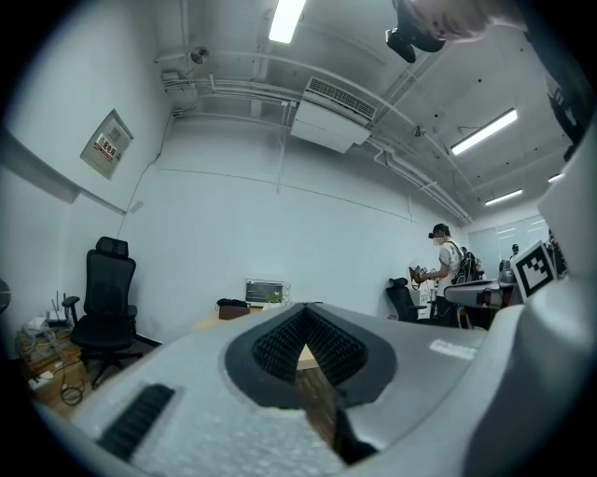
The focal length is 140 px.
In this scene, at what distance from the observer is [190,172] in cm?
135.2

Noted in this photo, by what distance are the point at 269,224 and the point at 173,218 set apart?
43.03 inches

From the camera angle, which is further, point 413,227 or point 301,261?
point 413,227

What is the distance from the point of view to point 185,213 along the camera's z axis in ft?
4.168

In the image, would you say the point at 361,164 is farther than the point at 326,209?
Yes

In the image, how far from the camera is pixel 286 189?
1.691 meters

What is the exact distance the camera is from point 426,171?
99.04 inches

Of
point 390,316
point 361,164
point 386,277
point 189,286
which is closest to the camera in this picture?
point 189,286

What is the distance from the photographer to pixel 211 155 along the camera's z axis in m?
1.463

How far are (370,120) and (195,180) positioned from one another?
2.235m

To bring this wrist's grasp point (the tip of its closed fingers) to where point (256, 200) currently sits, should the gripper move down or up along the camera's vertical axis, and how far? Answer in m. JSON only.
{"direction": "up", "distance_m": 0.467}

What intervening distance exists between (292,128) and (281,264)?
5.634 ft

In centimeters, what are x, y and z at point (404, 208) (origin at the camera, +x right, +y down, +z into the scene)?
(200.1, -56.2, 239.0)

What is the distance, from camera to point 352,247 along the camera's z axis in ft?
5.963

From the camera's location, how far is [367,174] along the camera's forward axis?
7.302ft

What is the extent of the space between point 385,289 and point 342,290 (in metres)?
0.790

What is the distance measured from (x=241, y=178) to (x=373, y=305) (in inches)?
95.49

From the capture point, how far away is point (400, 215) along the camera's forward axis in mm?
2300

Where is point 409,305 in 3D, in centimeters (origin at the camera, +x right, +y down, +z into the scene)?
(157.2, 100.3, 164.7)

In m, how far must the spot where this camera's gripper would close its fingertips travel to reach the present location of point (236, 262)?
1.444

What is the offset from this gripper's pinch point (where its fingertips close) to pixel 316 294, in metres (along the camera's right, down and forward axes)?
(0.158, 0.621, 1.445)

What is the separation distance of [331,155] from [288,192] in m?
1.056

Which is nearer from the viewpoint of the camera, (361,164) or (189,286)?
(189,286)

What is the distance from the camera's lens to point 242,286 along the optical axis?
1.335 metres

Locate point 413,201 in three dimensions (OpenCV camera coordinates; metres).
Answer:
(2.434, -0.769, 2.570)

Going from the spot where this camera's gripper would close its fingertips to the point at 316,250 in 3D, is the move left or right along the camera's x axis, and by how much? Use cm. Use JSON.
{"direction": "right", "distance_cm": 16.3}

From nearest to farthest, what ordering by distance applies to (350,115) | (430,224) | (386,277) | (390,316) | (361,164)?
(350,115), (390,316), (386,277), (361,164), (430,224)
